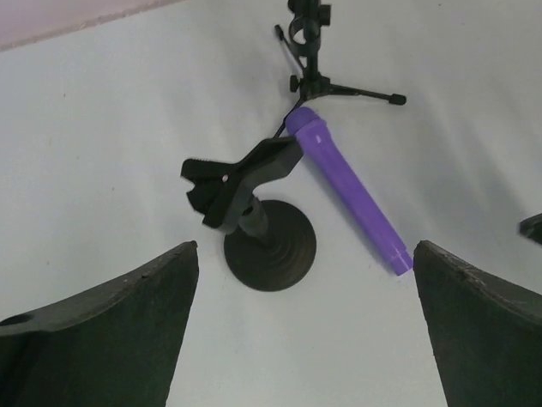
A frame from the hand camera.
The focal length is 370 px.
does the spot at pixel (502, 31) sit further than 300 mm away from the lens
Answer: yes
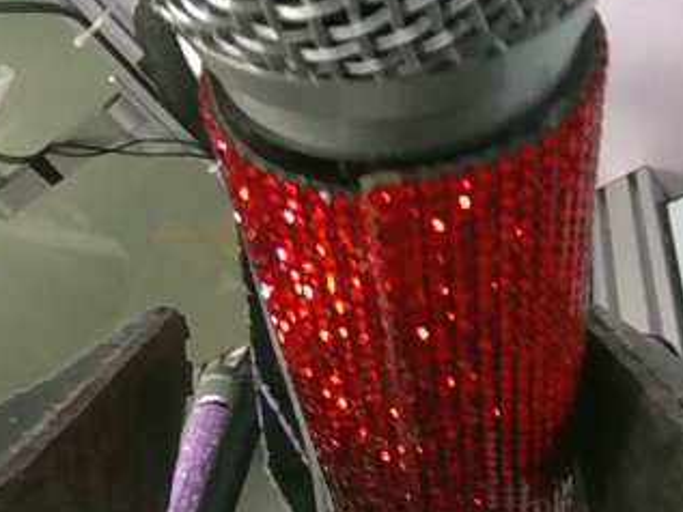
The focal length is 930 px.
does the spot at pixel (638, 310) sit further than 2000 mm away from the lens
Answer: no
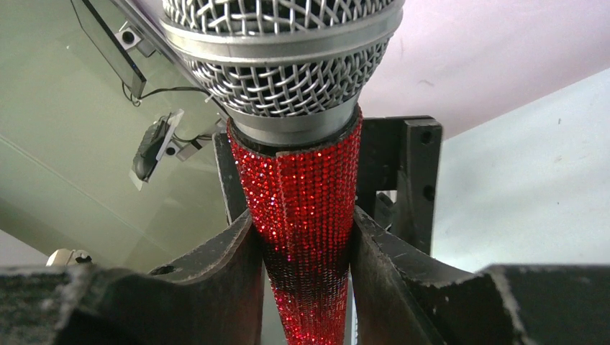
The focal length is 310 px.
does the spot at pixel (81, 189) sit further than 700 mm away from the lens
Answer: yes
